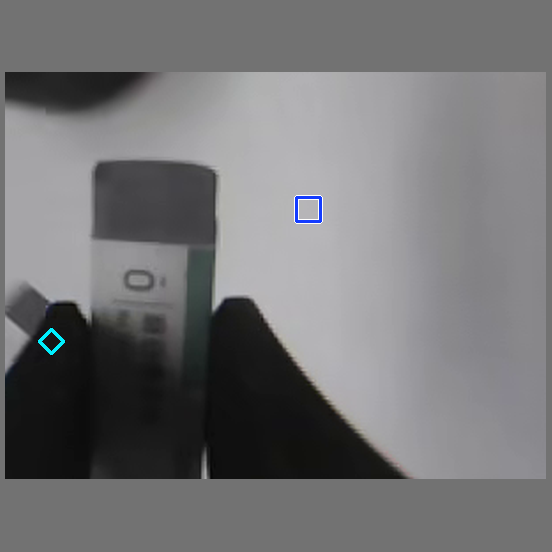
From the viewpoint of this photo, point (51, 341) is 102 mm away.
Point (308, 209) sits 282 mm from the camera.
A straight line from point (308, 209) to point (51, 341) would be 185 mm long.
